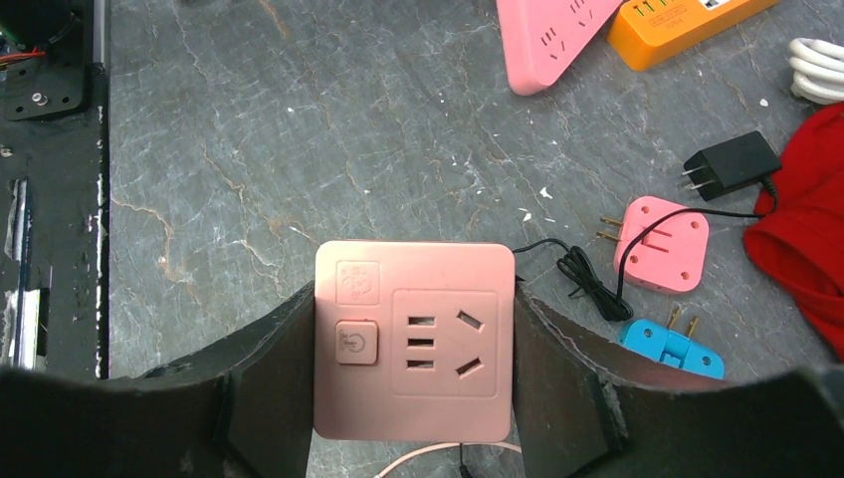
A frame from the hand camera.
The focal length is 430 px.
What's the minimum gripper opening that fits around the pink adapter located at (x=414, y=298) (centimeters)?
5.7 cm

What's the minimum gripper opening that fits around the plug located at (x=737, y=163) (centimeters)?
3.6 cm

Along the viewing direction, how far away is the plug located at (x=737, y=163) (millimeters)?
311 mm

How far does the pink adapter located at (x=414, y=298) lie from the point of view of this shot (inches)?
4.9 in

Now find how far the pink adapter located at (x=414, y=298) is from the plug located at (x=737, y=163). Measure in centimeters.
30.7 cm

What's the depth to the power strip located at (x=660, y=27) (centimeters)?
34.4 cm

